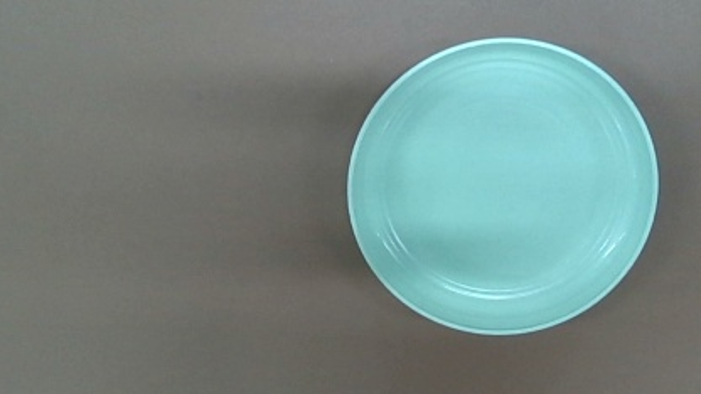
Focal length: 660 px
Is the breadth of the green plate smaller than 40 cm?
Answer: yes
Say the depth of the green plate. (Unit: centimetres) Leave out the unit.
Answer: 44
